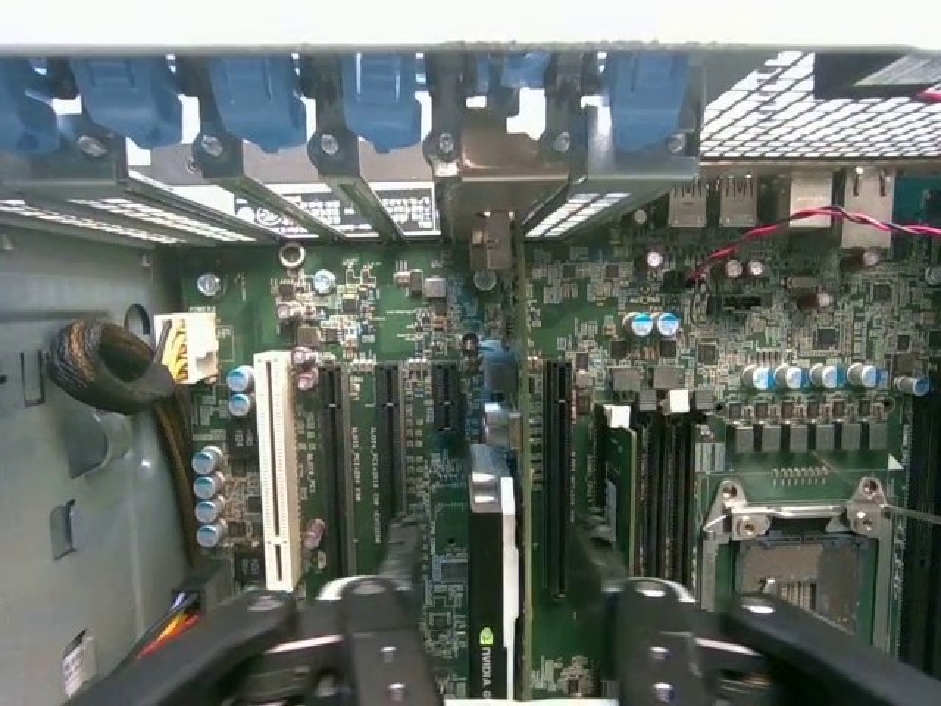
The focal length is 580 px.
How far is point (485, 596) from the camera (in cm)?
14.8
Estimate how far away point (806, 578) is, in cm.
22.4
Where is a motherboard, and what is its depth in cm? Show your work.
Location: (713, 422)
Opposite edges: (205, 483), (909, 436)
Size in pixels = √((909 - 205)² + (483 - 436)²) = 706 px
Physical size ≈ 26.7 cm
Distance from the camera = focal length · physical size / size in pixels = 580 · 26.7 / 706 = 21.9 cm
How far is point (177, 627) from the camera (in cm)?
18.8
